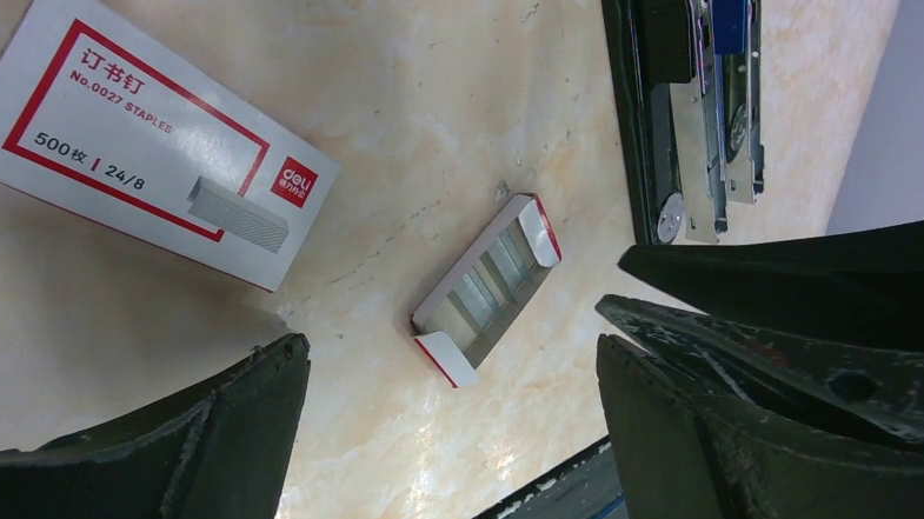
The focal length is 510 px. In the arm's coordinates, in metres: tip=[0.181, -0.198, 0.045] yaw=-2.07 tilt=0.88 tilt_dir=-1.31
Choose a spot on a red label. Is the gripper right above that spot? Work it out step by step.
Red label: pixel (294, 179)
Spot straight below the gripper: (380, 314)
Gap right in the image ≈ -0.034 m
Gap up in the image ≈ 0.050 m
Image right, in the arm's axes = (cos(yaw), sin(yaw)) = (cos(-2.07), sin(-2.07)) = (-0.479, -0.878)
Image up, in the arm's axes = (-sin(yaw), cos(yaw)) = (0.878, -0.479)
Move = gap right × image right + gap up × image up = -0.034 × (-0.479, -0.878) + 0.050 × (0.878, -0.479) = (0.060, 0.006) m
New position = tip + move = (0.181, -0.198) + (0.060, 0.006) = (0.241, -0.192) m
Length of the move = √(0.060² + 0.006²) = 0.060 m
Lined up (within 0.02 m)? 0.060 ≥ 0.02, so no
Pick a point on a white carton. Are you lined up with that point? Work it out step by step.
White carton: pixel (104, 128)
Spot straight below the gripper: (380, 314)
Gap right in the image ≈ -0.074 m
Gap up in the image ≈ 0.062 m
Image right, in the arm's axes = (cos(yaw), sin(yaw)) = (cos(-2.07), sin(-2.07)) = (-0.479, -0.878)
Image up, in the arm's axes = (-sin(yaw), cos(yaw)) = (0.878, -0.479)
Move = gap right × image right + gap up × image up = -0.074 × (-0.479, -0.878) + 0.062 × (0.878, -0.479) = (0.090, 0.035) m
New position = tip + move = (0.181, -0.198) + (0.090, 0.035) = (0.271, -0.163) m
Length of the move = √(0.090² + 0.035²) = 0.097 m
Lined up (within 0.02 m)? 0.097 ≥ 0.02, so no
